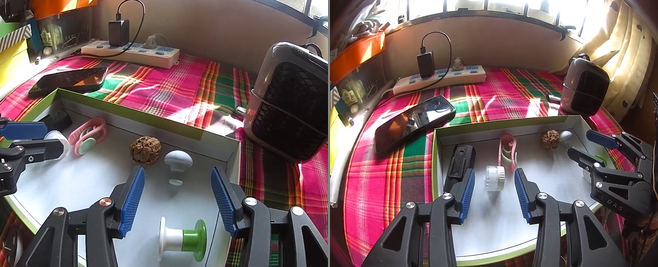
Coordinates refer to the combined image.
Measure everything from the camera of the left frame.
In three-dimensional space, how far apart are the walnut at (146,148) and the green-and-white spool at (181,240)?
Straight line: 0.079 meters.

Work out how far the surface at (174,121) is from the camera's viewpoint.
Roughly 0.156 meters.

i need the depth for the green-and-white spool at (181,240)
Approximately 0.092 meters.

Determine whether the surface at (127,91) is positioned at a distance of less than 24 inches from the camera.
Yes

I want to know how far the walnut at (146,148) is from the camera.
It's about 0.141 meters away.

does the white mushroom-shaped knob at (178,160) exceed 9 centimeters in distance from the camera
Yes

